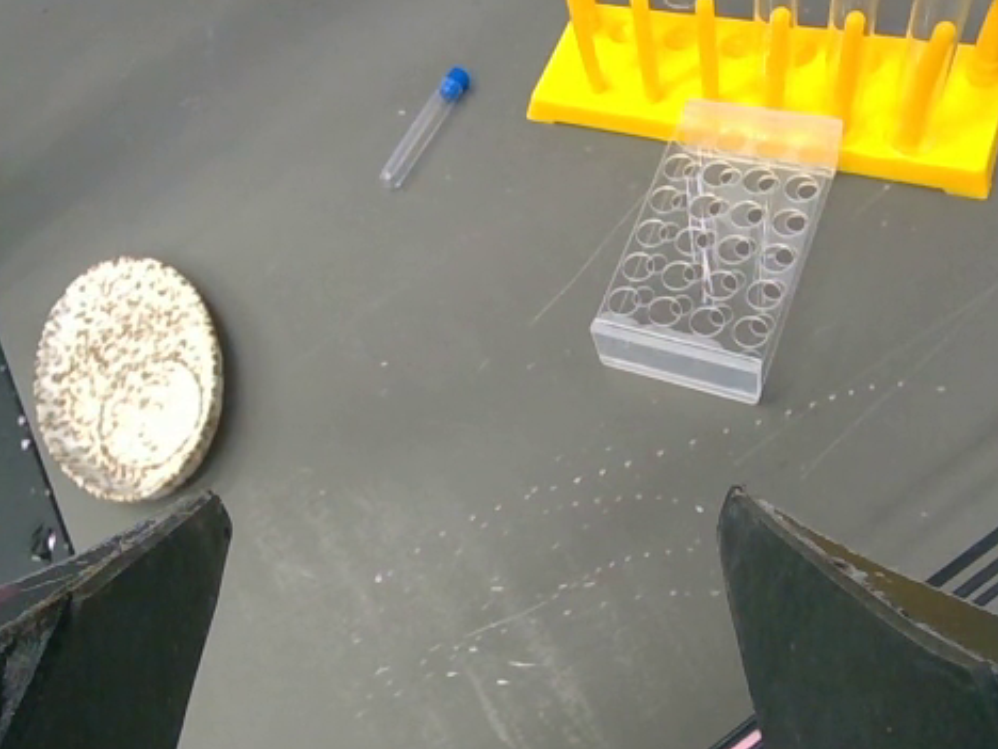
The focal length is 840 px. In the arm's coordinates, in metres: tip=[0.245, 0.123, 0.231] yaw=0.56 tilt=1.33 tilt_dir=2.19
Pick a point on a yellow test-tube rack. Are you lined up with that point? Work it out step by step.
Yellow test-tube rack: at (628, 65)
Where the gripper would land, going straight down: (606, 681)
Error right in the picture ≈ 0.034 m
Error up in the picture ≈ 0.315 m
Picture right, in the arm's axes = (cos(yaw), sin(yaw)) = (cos(0.56), sin(0.56)) = (0.847, 0.531)
Picture up, in the arm's axes = (-sin(yaw), cos(yaw)) = (-0.531, 0.847)
Move = error right × picture right + error up × picture up = 0.034 × (0.847, 0.531) + 0.315 × (-0.531, 0.847) = (-0.138, 0.285) m
New position = tip + move = (0.245, 0.123) + (-0.138, 0.285) = (0.107, 0.408) m
Length of the move = √((-0.138)² + 0.285²) = 0.317 m
Lined up (within 0.02 m)? 0.317 ≥ 0.02, so no
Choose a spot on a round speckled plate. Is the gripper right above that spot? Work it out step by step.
Round speckled plate: at (131, 359)
Where the gripper would land, going straight down: (606, 681)
Error right in the picture ≈ -0.260 m
Error up in the picture ≈ 0.184 m
Picture right, in the arm's axes = (cos(yaw), sin(yaw)) = (cos(0.56), sin(0.56)) = (0.847, 0.531)
Picture up, in the arm's axes = (-sin(yaw), cos(yaw)) = (-0.531, 0.847)
Move = error right × picture right + error up × picture up = -0.260 × (0.847, 0.531) + 0.184 × (-0.531, 0.847) = (-0.318, 0.018) m
New position = tip + move = (0.245, 0.123) + (-0.318, 0.018) = (-0.073, 0.141) m
Length of the move = √((-0.318)² + 0.018²) = 0.319 m
Lined up (within 0.02 m)? 0.319 ≥ 0.02, so no
